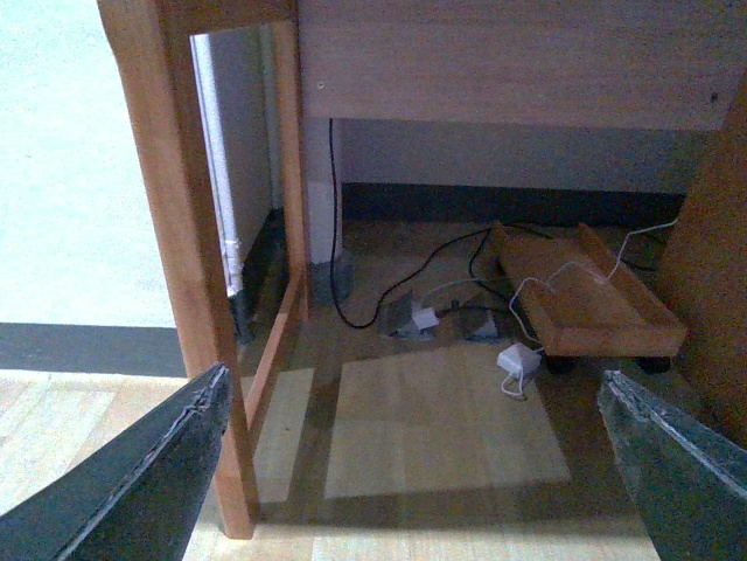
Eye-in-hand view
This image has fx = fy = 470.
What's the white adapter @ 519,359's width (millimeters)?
62 millimeters
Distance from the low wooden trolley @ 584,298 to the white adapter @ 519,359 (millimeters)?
184 millimeters
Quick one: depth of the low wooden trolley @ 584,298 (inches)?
36.1 inches
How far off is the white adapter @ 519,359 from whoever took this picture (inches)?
34.5 inches
